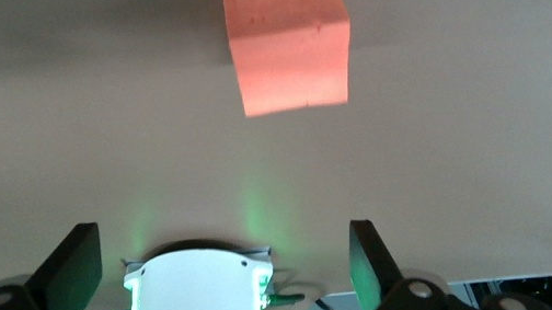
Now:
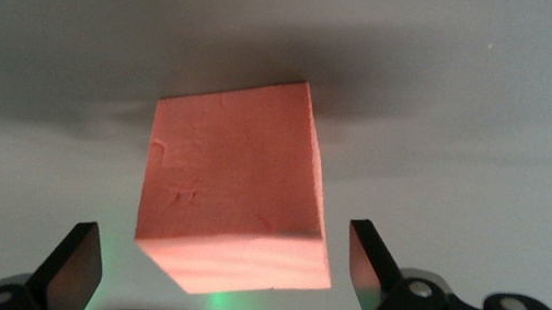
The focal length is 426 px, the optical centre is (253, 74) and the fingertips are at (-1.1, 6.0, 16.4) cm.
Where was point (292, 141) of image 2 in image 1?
out of view
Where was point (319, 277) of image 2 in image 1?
[341, 82]
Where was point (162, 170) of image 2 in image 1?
[238, 9]
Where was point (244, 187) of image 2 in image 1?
[294, 9]
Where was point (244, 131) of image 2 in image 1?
out of view
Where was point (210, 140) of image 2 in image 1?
out of view
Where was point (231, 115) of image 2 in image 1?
out of view
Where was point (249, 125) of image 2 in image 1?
out of view
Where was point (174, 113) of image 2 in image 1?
out of view
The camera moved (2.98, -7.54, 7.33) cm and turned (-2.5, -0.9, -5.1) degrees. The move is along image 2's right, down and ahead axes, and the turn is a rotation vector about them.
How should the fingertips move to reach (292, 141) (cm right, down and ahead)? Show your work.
Match in image 1: out of view, so can't triangulate
Estimated depth ≈ 14.5 cm
Right of the camera = (x - centre x) * depth / focal length = (292 - 253) * 14.5 / 426 = 1.3 cm
Down from the camera = (y - centre y) * depth / focal length = (141 - 74) * 14.5 / 426 = 2.3 cm
Offset = (right, down, depth) - fingertips = (1.3, 2.3, 14.5) - (-1.1, 6.0, 16.4) = (2.4, -3.7, -1.9) cm
If I closed now, would that point be between the fingertips? no
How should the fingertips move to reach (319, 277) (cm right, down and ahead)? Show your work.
Match in image 1: (341, 82)
Lens distortion: small
With the camera's turn undone = (341, 82) rotated by (2.5, 0.9, 5.1) degrees = (348, 72)
Shift in y = 72 - 277 = -205 px
Pixels from centre = 72 - 74 = -2 px
Depth = (focal length * move down - pixels from centre * move ahead) / shift = (426 * (-7.54) - (-2) * 7.33) / (-205) = (-3212.04 - (-14.66)) / (-205) = -3197.38 / (-205) = 15.6 cm
Right of the camera = (x - centre x) * depth / focal length = (319 - 253) * 15.6 / 426 = 2.4 cm
Down from the camera = (y - centre y) * depth / focal length = (277 - 74) * 15.6 / 426 = 7.4 cm
Offset = (right, down, depth) - fingertips = (2.4, 7.4, 15.6) - (-1.1, 6.0, 16.4) = (3.5, 1.4, -0.8) cm
If I closed now, would that point be between the fingertips? maybe
